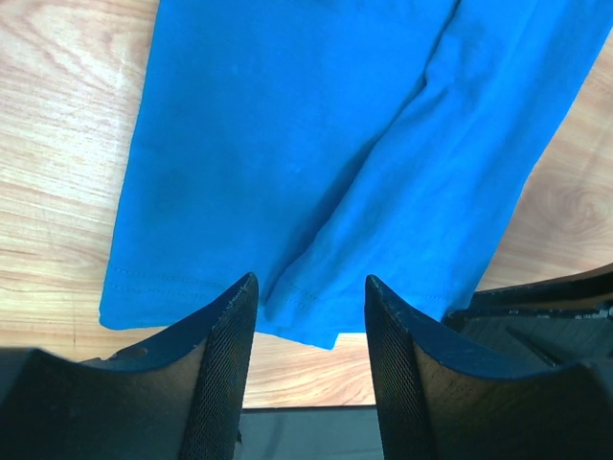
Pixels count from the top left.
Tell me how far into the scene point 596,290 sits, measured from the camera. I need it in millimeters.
~186 millimeters
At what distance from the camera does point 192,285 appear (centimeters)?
~16.5 centimeters
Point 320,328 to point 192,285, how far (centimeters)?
~6.9 centimeters
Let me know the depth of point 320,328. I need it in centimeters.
~19.3 centimeters
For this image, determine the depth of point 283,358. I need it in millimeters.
~210 millimeters
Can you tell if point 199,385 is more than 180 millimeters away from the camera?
No
